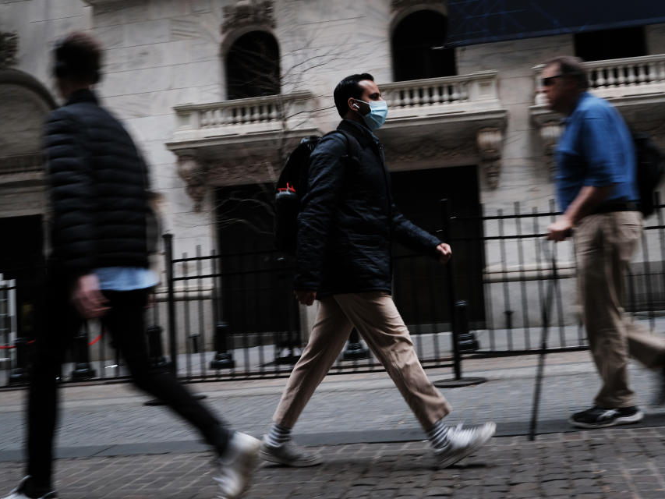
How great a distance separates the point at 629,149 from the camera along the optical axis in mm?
4400

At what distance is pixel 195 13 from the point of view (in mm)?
18164

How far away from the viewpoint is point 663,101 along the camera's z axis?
15294 millimetres

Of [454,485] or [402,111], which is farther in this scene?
[402,111]

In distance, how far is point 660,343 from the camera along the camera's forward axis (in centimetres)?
429

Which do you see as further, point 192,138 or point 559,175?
point 192,138

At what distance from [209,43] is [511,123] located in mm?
7153

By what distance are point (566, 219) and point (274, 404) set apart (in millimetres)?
3445

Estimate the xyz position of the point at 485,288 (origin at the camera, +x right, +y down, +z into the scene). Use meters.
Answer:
(3.22, 0.83, 16.40)

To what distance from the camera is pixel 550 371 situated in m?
7.24

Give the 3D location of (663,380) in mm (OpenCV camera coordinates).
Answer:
(1853, 730, 4364)

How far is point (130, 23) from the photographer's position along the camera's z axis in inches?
725

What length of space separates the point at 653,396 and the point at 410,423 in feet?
5.00

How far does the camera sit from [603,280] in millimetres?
4261

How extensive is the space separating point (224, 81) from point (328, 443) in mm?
14761

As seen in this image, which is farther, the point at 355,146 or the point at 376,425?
the point at 376,425

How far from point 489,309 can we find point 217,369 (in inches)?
284

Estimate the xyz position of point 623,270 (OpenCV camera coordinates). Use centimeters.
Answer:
(160, 12, 430)

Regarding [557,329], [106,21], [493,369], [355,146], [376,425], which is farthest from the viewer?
[106,21]

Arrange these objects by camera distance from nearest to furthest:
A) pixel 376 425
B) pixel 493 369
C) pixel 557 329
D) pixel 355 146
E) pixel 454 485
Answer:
pixel 454 485, pixel 355 146, pixel 376 425, pixel 493 369, pixel 557 329

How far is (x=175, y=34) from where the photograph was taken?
18.2 metres

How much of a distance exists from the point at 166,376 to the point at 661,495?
78.6 inches

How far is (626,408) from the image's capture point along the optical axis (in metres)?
4.28
